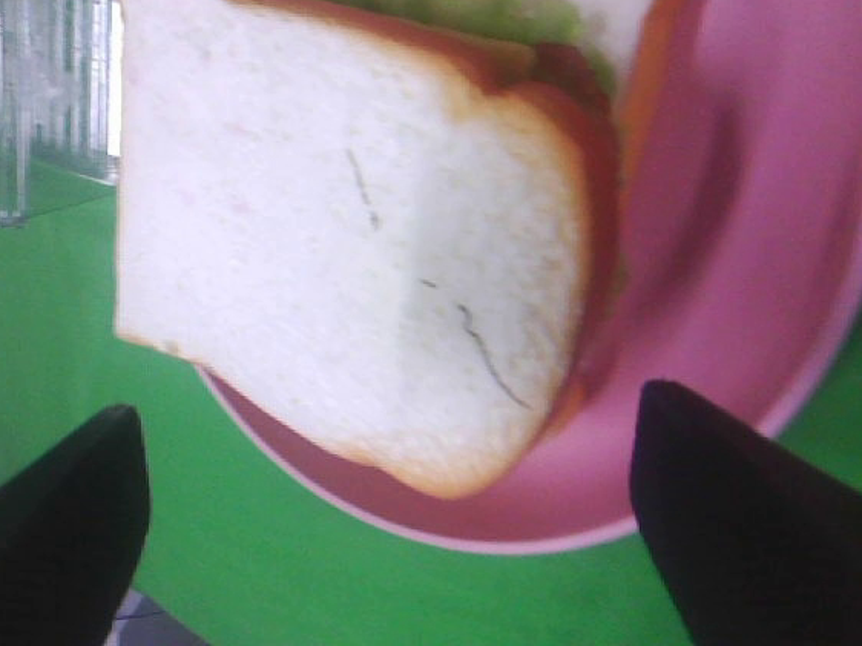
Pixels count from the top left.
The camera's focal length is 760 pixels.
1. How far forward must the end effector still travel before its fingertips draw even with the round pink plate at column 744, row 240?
5.1 centimetres
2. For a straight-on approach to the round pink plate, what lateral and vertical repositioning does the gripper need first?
right: 7.9 centimetres / up: 1.6 centimetres
